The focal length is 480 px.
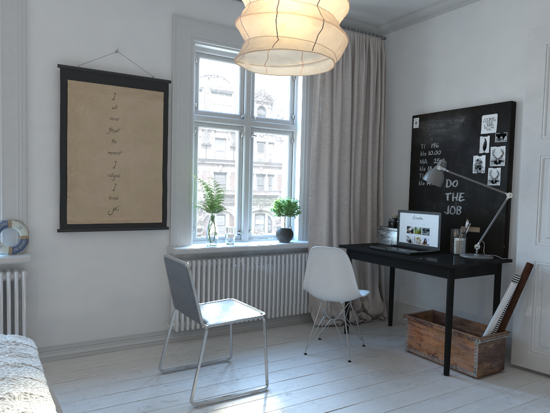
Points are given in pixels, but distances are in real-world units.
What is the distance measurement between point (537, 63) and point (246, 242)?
255 cm

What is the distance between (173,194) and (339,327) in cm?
188

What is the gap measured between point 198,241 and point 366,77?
7.06 ft

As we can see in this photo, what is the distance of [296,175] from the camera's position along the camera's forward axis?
4394 millimetres

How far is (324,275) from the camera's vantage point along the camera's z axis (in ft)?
11.2

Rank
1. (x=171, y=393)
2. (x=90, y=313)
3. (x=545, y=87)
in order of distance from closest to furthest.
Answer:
(x=171, y=393)
(x=545, y=87)
(x=90, y=313)

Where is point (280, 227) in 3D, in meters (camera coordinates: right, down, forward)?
(0.05, 0.11, 4.25)

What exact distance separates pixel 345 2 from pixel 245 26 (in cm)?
29

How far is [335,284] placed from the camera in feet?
11.2

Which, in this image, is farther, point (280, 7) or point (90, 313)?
point (90, 313)

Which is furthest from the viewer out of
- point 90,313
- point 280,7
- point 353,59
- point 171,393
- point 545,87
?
point 353,59

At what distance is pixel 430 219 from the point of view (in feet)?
12.2

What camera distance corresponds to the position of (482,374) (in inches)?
125

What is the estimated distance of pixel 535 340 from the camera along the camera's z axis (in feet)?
10.7

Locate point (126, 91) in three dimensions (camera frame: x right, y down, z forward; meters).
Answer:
(-1.07, -0.89, 3.44)

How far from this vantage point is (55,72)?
3.23m

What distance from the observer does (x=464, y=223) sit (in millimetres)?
3840

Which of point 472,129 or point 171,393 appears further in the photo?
point 472,129

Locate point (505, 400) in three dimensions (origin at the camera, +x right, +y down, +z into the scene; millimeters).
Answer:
(1368, 1099, 2830)

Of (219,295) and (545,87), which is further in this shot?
(219,295)

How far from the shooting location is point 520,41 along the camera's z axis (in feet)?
11.5

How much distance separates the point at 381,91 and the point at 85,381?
136 inches

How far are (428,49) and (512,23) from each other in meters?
0.77
